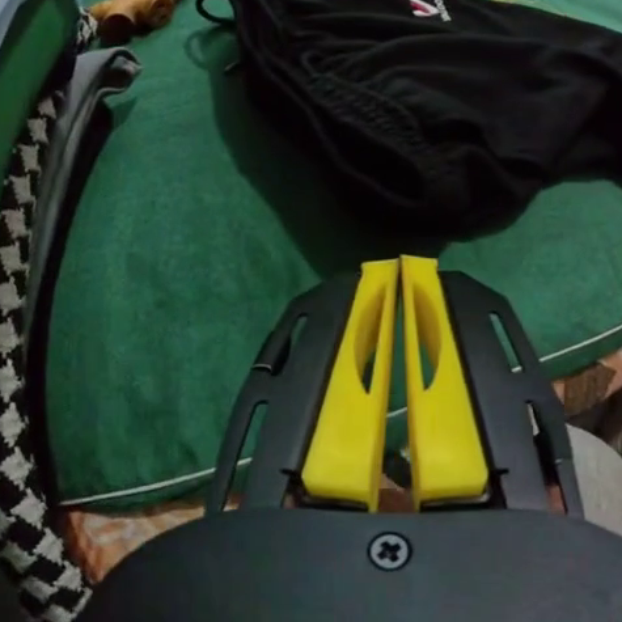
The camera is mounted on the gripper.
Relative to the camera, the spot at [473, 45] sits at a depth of 30.3 cm.
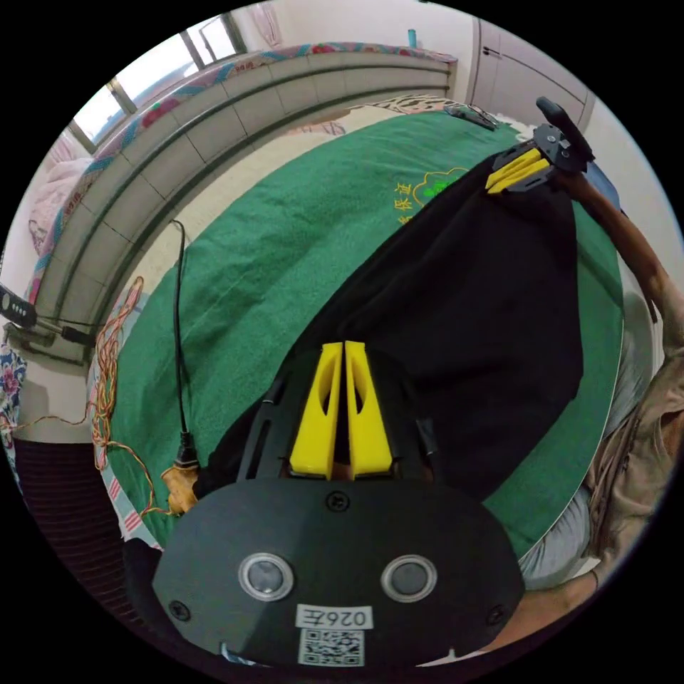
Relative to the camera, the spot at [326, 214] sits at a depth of 28.5 cm.
